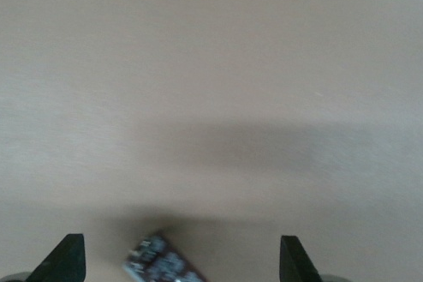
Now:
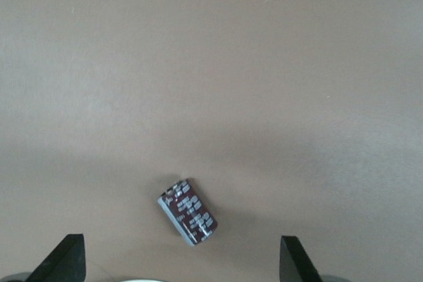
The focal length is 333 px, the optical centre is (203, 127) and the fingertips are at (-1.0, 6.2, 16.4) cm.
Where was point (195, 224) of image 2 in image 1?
out of view
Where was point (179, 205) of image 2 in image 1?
[154, 271]
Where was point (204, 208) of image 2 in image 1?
[188, 267]
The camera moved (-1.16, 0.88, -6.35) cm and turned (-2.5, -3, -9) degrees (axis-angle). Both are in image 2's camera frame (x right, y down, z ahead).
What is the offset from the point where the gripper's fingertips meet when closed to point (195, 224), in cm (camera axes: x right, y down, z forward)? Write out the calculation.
Same point in image 1: out of view, so can't triangulate
Depth ~ 25.8 cm
Right of the camera = (x - centre x) * depth / focal length = (195 - 203) * 25.8 / 333 = -0.6 cm
Down from the camera = (y - centre y) * depth / focal length = (224 - 127) * 25.8 / 333 = 7.5 cm
Offset = (right, down, depth) - fingertips = (-0.6, 7.5, 25.8) - (-1.0, 6.2, 16.4) = (0.4, 1.3, 9.4) cm
Between the fingers? no
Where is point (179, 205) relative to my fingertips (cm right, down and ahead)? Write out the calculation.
Same point in image 1: (154, 271)
Lens distortion: small
Without the rotation = (154, 271) rotated by (2.5, 3, 9) degrees = (152, 245)
Parallax in y = 245 - 205 = 40 px
Pixels from centre = 245 - 127 = 118 px
Depth = (focal length * move down - pixels from centre * move ahead) / parallax = (333 * 0.88 - 118 * (-6.35)) / 40 = (293.04 - (-749.3)) / 40 = 1042.34 / 40 = 26.1 cm
Right of the camera = (x - centre x) * depth / focal length = (179 - 203) * 26.1 / 333 = -1.9 cm
Down from the camera = (y - centre y) * depth / focal length = (205 - 127) * 26.1 / 333 = 6.1 cm
Offset = (right, down, depth) - fingertips = (-1.9, 6.1, 26.1) - (-1.0, 6.2, 16.4) = (-0.9, -0.1, 9.7) cm
Between the fingers? no
